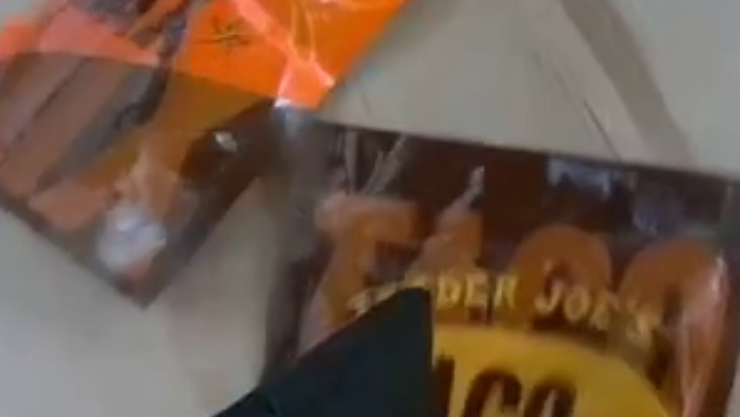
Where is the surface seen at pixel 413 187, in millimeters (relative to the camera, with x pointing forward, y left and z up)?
(137, -8, 4)

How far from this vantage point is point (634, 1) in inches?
5.49

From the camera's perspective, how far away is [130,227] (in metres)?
0.144

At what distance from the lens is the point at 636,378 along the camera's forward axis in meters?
0.112

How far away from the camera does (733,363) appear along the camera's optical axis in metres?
0.110

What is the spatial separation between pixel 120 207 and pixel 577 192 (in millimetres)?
77

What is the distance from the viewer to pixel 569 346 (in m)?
0.116

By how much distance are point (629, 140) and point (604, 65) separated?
15mm

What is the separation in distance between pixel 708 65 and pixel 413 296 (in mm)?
69

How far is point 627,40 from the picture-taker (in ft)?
0.452

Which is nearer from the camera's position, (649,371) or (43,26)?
(649,371)

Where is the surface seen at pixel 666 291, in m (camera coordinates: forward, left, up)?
(0.115, -0.044, -0.013)

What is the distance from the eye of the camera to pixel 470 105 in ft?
0.475

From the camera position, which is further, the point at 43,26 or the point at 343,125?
the point at 43,26

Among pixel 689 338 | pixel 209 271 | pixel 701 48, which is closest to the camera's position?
pixel 689 338

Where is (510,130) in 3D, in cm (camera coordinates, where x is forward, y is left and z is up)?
(14.1, -2.5, 1.4)

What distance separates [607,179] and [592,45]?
29 mm

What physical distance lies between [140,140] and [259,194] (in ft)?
0.072

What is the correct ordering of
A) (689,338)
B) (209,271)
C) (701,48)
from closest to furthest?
(689,338) < (701,48) < (209,271)

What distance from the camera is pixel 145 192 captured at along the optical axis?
0.145 m

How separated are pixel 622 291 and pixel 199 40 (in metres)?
0.086

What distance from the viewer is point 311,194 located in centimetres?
14.6

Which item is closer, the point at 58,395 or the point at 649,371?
the point at 649,371
